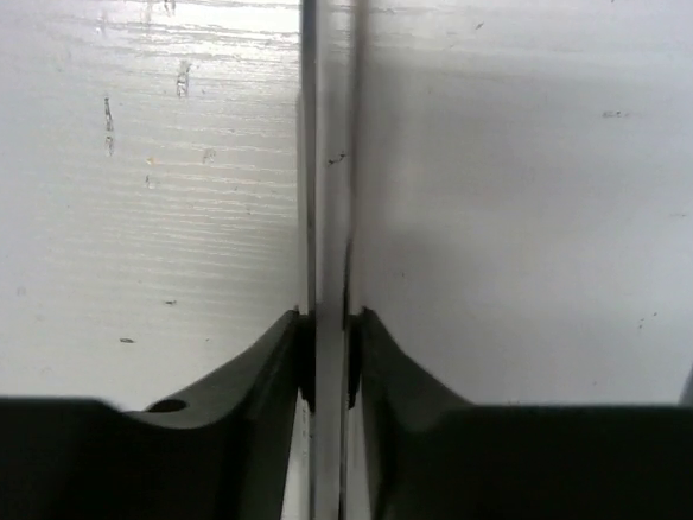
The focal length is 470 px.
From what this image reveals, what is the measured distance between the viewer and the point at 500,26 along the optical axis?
12.0cm

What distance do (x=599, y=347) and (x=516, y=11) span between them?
110mm

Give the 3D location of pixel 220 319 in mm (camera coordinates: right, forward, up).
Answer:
(-41, 150, -19)

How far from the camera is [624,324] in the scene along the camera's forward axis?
0.153 metres

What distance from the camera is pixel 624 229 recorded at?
0.140 metres

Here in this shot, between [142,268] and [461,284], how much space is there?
99 mm

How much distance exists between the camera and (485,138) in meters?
0.130

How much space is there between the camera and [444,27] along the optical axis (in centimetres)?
12.0

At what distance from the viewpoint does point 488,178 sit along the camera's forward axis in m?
0.134

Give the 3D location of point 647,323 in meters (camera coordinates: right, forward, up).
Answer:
(0.101, 0.153, -0.021)

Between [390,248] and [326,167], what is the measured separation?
3.1cm

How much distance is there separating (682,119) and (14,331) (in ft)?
0.702

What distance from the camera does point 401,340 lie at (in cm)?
15.3

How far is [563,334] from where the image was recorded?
15.4 centimetres

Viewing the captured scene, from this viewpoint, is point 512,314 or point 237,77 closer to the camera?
point 237,77

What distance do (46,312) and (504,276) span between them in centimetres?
14.7

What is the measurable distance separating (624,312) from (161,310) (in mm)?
151

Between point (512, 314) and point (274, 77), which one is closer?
point (274, 77)

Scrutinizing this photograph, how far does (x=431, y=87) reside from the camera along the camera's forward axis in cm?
12.5

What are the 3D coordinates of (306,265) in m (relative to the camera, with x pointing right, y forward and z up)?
(-0.012, 0.144, -0.002)
